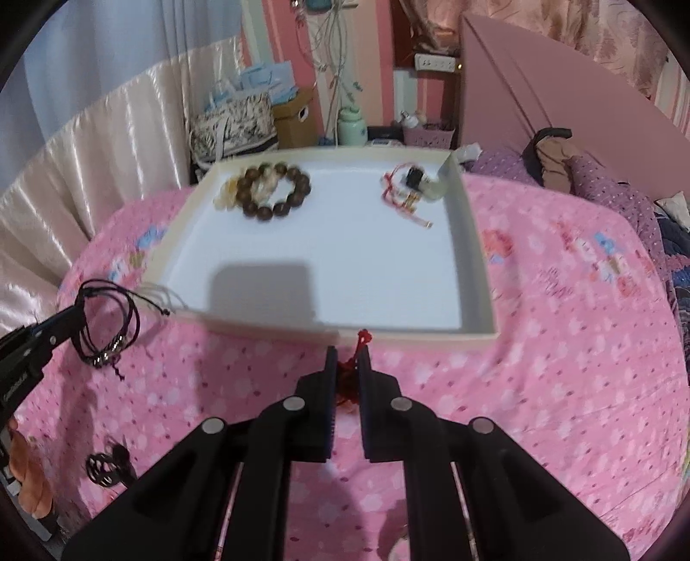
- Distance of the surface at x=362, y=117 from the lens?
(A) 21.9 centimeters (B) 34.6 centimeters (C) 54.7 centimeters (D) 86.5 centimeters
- (D) 86.5 centimeters
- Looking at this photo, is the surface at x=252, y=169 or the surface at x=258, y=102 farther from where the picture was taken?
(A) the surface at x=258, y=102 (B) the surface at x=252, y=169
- (A) the surface at x=258, y=102
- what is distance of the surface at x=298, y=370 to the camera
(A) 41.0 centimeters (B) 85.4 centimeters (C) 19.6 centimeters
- (C) 19.6 centimeters
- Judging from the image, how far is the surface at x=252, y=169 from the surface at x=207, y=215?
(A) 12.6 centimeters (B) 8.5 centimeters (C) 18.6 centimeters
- (B) 8.5 centimeters
